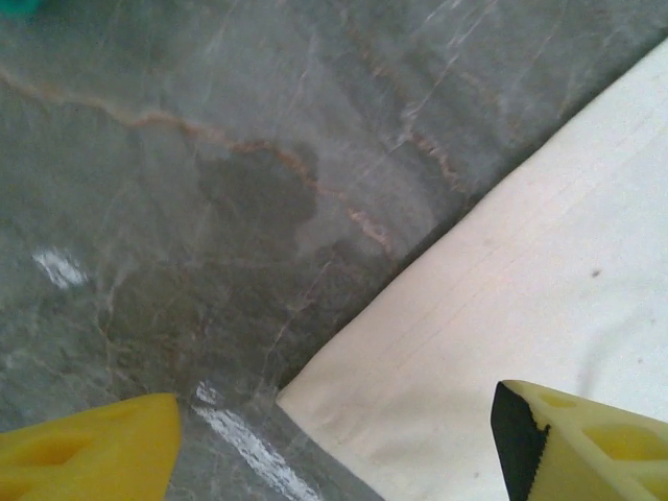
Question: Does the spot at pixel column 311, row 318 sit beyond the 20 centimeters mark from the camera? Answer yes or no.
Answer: no

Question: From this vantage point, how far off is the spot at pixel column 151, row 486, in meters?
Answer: 0.082 meters

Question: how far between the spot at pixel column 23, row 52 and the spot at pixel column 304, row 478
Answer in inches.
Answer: 5.2 inches

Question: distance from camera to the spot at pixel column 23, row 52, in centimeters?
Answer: 9.2 centimeters

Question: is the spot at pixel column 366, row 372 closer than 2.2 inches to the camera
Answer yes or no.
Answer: no

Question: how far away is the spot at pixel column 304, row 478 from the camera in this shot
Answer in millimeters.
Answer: 121 millimeters

